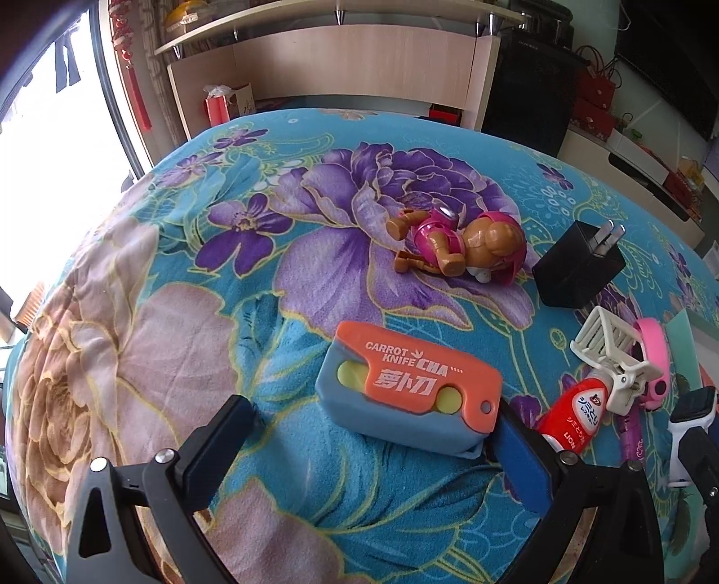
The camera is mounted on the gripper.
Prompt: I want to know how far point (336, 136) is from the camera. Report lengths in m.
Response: The camera sees point (336, 136) at a depth of 0.246 meters.

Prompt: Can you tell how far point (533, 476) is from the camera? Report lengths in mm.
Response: In camera coordinates, point (533, 476) has a depth of 64 millimeters.

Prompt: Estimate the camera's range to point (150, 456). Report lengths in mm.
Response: From where the picture was taken, point (150, 456) is about 90 millimeters away.

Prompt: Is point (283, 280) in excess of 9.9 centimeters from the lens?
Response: Yes

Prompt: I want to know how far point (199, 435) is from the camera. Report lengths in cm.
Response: In camera coordinates, point (199, 435) has a depth of 7.7 centimeters.

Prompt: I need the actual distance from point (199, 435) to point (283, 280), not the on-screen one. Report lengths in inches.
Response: In the real scene, point (199, 435) and point (283, 280) are separated by 3.6 inches, point to point.

